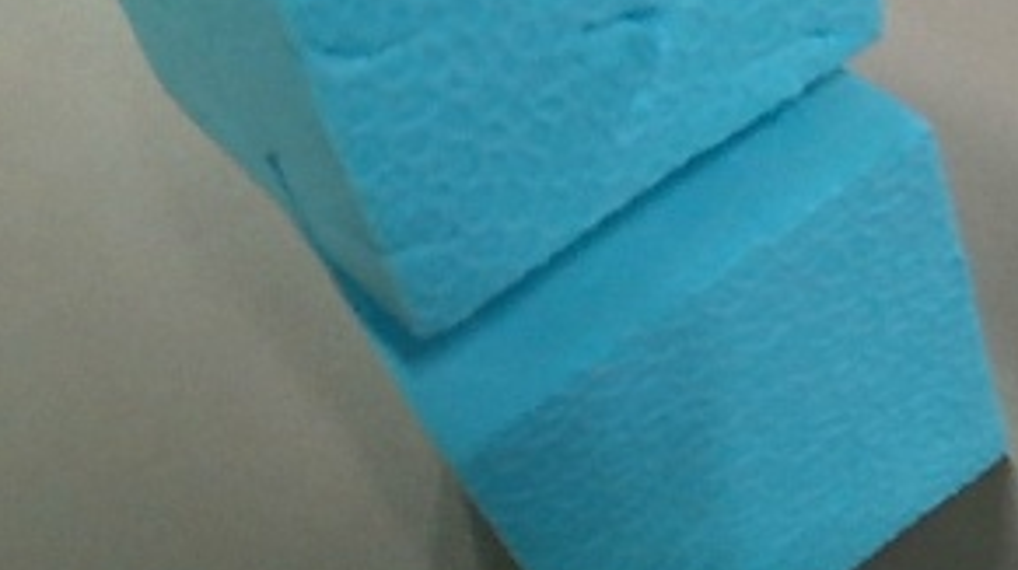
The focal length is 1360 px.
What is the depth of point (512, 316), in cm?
13.9
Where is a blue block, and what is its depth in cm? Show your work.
Location: (708, 414)
Edge pixels: (498, 530), (969, 282)
Size in pixels = √((969 - 498)² + (530 - 282)²) = 532 px
Physical size ≈ 6.1 cm
Depth = focal length × physical size / size in pixels = 1360 × 6.1 / 532 = 15.6 cm
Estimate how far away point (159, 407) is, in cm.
23.8
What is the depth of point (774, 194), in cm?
14.2
